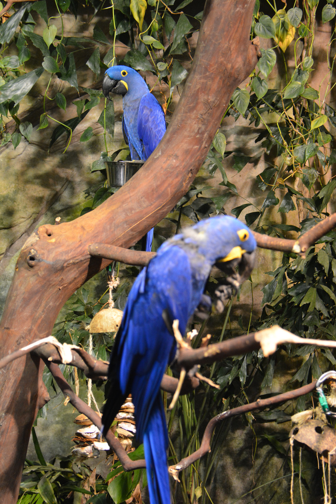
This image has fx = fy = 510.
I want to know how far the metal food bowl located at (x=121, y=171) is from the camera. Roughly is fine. 1.8 m
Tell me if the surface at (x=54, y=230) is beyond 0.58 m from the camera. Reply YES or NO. YES
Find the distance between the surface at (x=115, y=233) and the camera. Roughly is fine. 1.5 m
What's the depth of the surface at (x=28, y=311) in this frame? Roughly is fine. 1.4 m
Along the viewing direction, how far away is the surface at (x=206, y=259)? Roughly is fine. 1.0 m
